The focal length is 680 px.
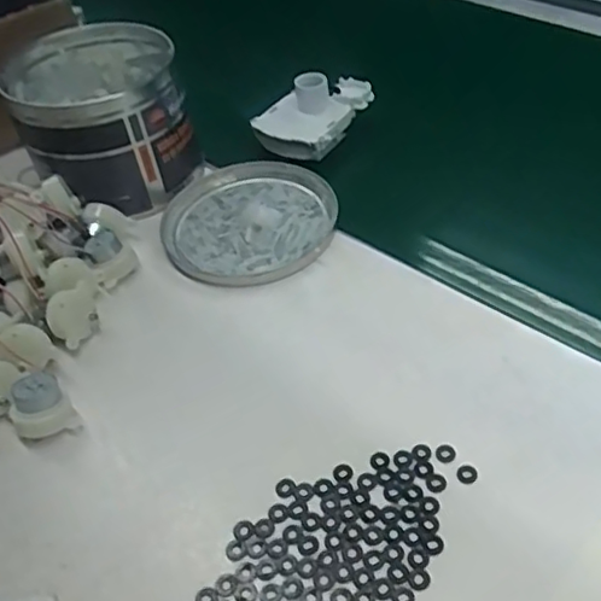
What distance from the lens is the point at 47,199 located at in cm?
47.8

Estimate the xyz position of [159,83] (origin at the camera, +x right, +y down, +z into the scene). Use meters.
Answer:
(-0.099, -0.153, 0.494)

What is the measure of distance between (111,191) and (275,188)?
12.3cm

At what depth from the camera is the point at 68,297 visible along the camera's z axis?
44.5 cm

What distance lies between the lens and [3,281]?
44.4 centimetres

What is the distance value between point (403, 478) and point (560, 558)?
0.086m

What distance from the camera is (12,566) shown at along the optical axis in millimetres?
353

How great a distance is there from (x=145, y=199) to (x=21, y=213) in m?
0.099

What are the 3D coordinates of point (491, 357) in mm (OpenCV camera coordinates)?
(116, 35, 406)

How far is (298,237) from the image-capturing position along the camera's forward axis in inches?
19.85

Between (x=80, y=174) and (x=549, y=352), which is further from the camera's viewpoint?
(x=80, y=174)

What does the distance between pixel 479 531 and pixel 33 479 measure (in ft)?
0.799

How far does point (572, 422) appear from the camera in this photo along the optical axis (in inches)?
14.50

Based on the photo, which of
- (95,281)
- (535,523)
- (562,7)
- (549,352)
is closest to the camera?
(535,523)

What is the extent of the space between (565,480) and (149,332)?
0.908 ft

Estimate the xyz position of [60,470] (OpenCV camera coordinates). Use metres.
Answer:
(-0.133, 0.095, 0.394)

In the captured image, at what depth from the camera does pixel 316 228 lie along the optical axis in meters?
0.506

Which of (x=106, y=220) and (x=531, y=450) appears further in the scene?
(x=106, y=220)

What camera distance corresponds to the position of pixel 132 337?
0.464 metres

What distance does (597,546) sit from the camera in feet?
1.051

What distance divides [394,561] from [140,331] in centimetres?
23.1

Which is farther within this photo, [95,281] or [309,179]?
[309,179]

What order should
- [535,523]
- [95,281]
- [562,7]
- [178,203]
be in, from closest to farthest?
[535,523], [95,281], [178,203], [562,7]
